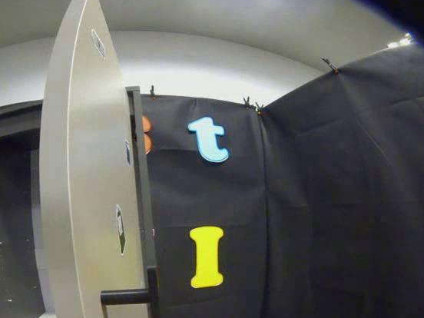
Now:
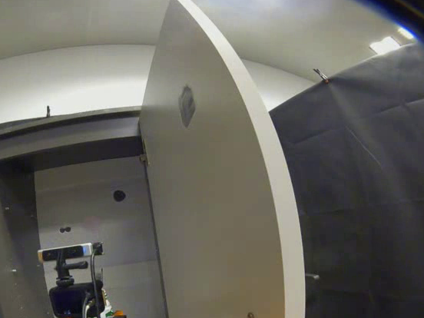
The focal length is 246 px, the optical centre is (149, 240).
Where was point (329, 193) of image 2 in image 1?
[332, 185]
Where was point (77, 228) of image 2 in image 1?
hidden
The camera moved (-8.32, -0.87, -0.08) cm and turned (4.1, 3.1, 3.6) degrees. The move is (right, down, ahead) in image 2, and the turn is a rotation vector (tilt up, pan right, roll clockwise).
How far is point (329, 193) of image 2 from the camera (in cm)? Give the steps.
Same point in image 1: (332, 185)
Lens distortion: too large to triangulate
Estimated depth ≈ 83.8 cm
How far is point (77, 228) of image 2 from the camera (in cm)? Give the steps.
Same point in image 1: hidden, so can't triangulate
Estimated depth ≈ 77.6 cm
